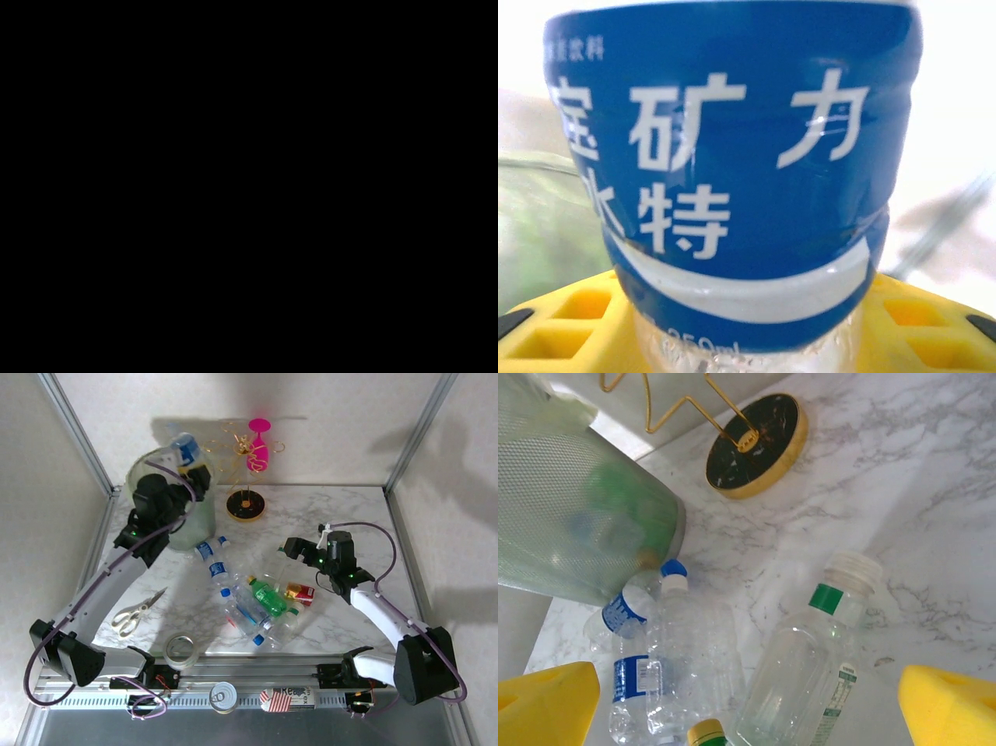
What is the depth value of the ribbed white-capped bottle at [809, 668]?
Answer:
20 centimetres.
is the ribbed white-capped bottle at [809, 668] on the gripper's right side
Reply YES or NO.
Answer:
YES.
